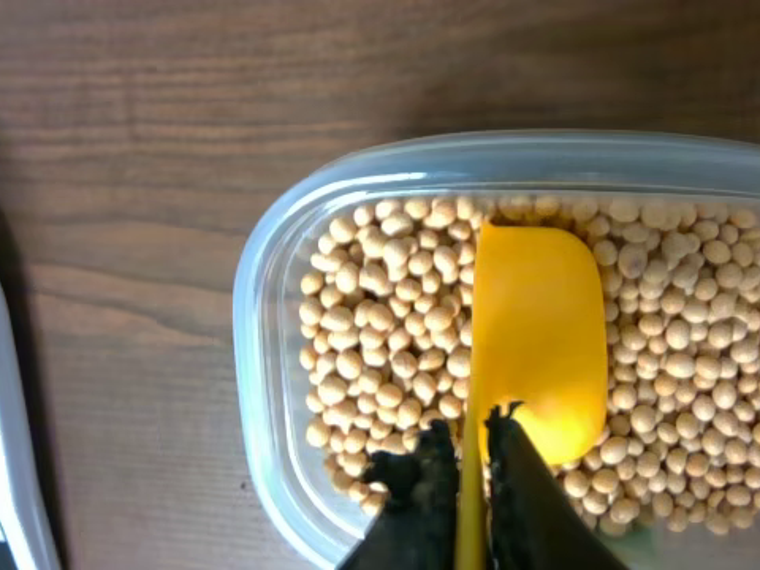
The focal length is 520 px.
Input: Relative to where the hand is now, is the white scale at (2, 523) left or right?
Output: left
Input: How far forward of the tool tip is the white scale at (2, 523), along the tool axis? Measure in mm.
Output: Around 90 millimetres to go.
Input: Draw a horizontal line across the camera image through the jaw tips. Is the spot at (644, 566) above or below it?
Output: In the camera image, the spot at (644, 566) is below the jaw tips.
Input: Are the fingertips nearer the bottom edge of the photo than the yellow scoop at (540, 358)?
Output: Yes.
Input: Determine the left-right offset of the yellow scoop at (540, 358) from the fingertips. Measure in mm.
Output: Probably 18 millimetres to the right.
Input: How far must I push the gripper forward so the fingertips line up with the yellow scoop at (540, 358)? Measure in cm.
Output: 2.2 centimetres along the approach axis.
